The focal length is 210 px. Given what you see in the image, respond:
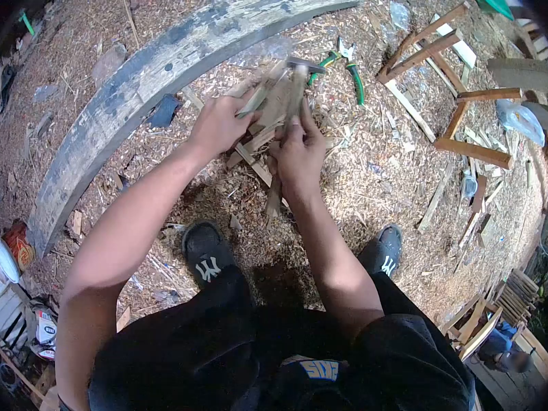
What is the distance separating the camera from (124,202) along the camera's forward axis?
0.206 m

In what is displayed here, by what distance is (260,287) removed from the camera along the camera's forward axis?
51.4cm

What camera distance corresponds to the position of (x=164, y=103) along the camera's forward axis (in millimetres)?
326

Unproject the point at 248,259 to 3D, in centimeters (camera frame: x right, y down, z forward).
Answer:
(-6.1, 12.9, 49.3)

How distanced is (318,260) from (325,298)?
71mm

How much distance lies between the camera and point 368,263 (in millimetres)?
495

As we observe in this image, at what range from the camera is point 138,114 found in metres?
0.309

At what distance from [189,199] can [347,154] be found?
0.352m

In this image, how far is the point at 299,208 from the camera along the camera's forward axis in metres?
0.290

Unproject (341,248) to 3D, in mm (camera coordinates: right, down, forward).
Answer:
(100, 63, 294)

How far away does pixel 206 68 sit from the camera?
335mm

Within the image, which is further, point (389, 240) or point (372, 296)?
point (389, 240)

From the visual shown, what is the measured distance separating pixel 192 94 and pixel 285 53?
0.674ft

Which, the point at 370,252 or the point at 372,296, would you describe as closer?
the point at 372,296

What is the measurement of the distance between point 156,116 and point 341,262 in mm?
421

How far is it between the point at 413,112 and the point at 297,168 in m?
0.374

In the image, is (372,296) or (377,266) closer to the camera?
(372,296)

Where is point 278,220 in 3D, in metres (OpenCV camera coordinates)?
(0.011, 0.033, 0.465)

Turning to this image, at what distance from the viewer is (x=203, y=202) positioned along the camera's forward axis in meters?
0.437

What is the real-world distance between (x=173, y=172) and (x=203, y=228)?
225 millimetres

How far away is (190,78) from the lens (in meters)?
0.332
